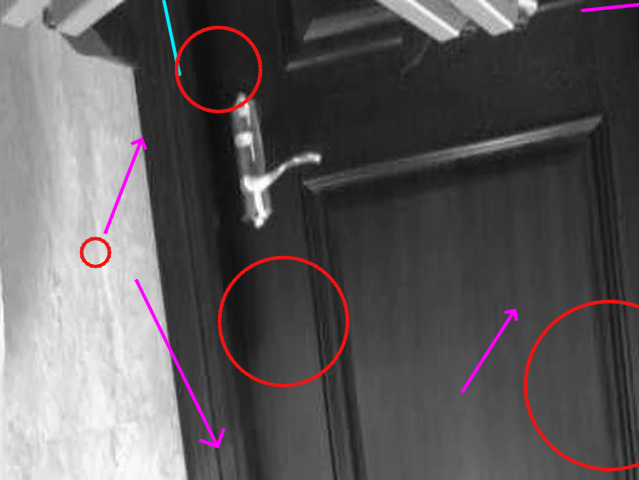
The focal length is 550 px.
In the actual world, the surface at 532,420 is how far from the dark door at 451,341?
approx. 0.151 meters

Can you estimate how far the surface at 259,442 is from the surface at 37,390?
approx. 0.321 meters

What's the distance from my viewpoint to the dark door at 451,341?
approx. 0.831 meters

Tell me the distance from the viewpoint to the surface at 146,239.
approx. 0.724 meters

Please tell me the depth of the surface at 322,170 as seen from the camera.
approx. 0.818 meters

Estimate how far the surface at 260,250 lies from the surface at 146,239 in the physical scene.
approx. 0.174 meters

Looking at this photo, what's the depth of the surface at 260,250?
approx. 0.822 meters

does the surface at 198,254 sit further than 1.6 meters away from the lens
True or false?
false

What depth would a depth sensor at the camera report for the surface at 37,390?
approx. 0.734 meters

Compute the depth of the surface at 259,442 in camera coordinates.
approx. 0.833 meters

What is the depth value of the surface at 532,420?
approx. 0.836 meters

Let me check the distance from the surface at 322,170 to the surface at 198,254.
approx. 0.215 meters

